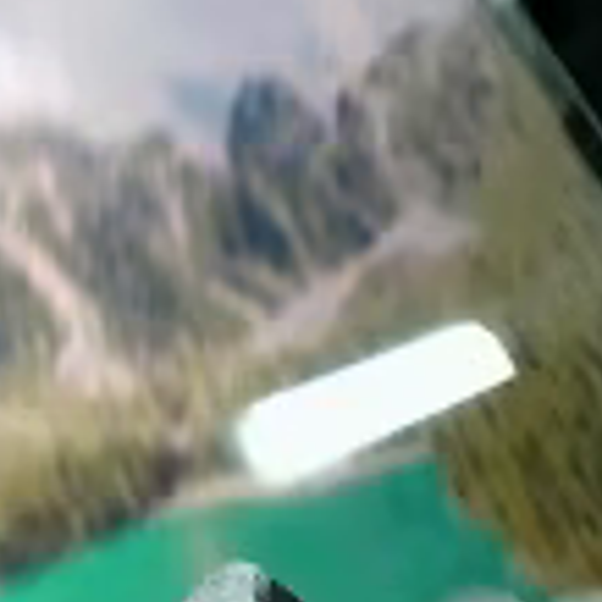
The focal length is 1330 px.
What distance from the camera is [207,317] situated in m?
0.84

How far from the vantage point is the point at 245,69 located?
0.99m

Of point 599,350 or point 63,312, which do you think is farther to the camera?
point 599,350

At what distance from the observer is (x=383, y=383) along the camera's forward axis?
0.91 metres

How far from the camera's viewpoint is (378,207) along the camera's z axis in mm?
1006

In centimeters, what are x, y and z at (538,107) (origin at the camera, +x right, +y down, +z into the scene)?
(21.3, -17.3, 122.4)

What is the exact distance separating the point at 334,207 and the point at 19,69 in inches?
9.80

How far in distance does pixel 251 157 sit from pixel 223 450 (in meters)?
0.24

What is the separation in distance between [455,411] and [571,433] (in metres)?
0.12

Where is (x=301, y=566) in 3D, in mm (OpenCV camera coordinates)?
(0, 157, 778)

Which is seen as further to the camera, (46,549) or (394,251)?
(394,251)

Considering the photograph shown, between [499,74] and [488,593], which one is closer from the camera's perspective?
[488,593]

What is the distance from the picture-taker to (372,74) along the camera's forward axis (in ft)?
3.57

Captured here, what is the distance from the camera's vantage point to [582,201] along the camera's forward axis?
1190 mm

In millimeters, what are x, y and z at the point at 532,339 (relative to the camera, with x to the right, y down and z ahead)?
(180, 30, 1040)

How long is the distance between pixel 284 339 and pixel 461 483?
15.9 centimetres

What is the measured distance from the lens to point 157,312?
0.82 metres

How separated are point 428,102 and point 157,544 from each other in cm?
52.5

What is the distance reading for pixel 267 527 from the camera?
0.78 meters

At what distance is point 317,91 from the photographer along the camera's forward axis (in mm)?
1032

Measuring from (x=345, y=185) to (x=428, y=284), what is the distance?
0.10 metres
